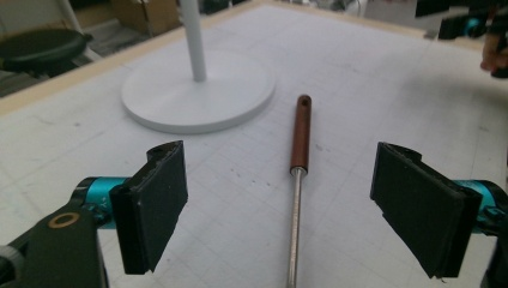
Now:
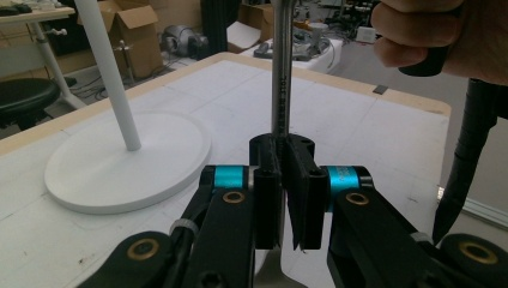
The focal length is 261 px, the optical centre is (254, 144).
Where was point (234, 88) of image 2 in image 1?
[282, 29]
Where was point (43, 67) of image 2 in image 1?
[61, 22]
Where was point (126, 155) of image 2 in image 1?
[195, 84]
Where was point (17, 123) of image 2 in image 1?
[47, 73]
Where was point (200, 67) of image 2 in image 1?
[243, 11]
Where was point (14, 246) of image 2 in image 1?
[115, 156]
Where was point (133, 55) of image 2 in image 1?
[151, 9]
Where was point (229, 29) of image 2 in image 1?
out of view
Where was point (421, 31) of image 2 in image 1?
out of view
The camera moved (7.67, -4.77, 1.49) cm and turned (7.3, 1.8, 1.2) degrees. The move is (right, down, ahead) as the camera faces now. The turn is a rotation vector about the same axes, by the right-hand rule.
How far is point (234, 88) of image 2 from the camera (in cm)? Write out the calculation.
Match in image 1: (282, 29)
Lens distortion: small
Corrected for the turn = (282, 29) rotated by (-7.3, -1.8, -1.2) degrees = (271, 67)
Disparity in x = 271 − 234 = 37 px
Pixels from centre = 271 − 254 = 17 px
Depth = (focal length × move right − pixels from centre × move ahead) ÷ disparity = (261 × 7.67 − 17 × 1.49) ÷ 37 = (2001.87 − 25.33) ÷ 37 = 1976.54 ÷ 37 = 53.4 cm
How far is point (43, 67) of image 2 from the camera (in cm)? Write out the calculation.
Match in image 1: (61, 22)
Lens distortion: small
Corrected for the turn = (61, 22) rotated by (-7.3, -1.8, -1.2) degrees = (56, 62)
Disparity in x = 56 − 43 = 13 px
Pixels from centre = 56 − 254 = -198 px
Depth = (focal length × move right − pixels from centre × move ahead) ÷ disparity = (261 × 7.67 − (-198) × 1.49) ÷ 13 = (2001.87 − (-295.02)) ÷ 13 = 2296.89 ÷ 13 = 176.7 cm
